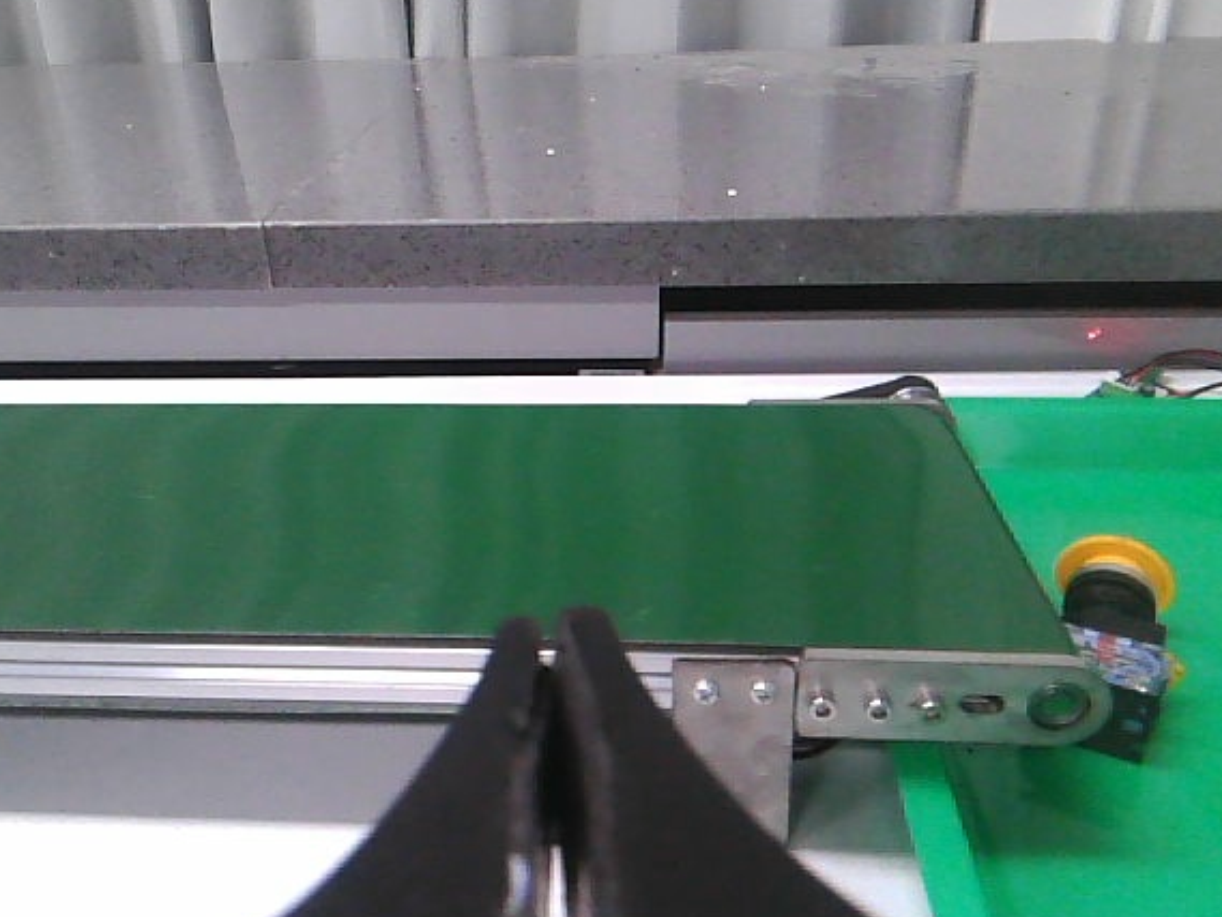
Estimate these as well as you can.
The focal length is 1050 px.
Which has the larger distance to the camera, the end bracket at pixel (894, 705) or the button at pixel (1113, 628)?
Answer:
button
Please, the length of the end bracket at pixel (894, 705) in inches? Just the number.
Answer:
3.2
